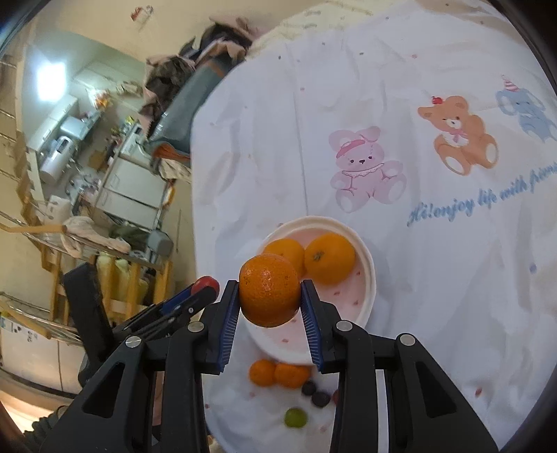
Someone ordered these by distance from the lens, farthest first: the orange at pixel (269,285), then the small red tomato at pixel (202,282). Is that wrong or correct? wrong
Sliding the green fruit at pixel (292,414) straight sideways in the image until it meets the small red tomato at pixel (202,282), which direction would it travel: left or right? left
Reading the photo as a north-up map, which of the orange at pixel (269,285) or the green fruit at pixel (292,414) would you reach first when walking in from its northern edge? the orange
